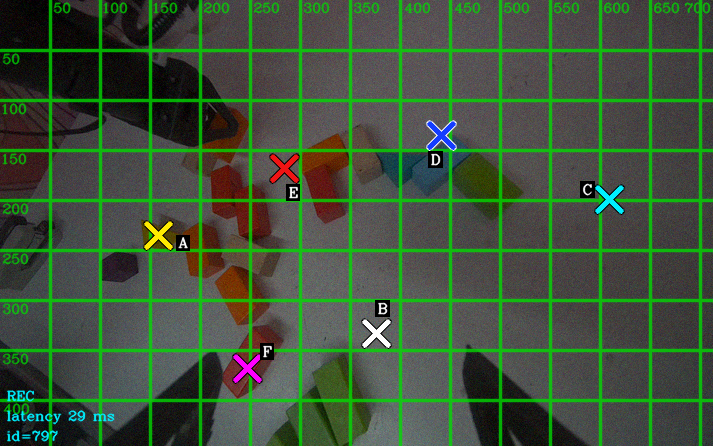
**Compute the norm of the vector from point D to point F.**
approximately 339mm

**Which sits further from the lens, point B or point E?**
point E

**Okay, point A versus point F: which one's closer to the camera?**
point F

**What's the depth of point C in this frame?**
approximately 259mm

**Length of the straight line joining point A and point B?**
approximately 309mm

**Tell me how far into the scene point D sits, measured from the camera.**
approximately 321mm

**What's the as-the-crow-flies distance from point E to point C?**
approximately 378mm

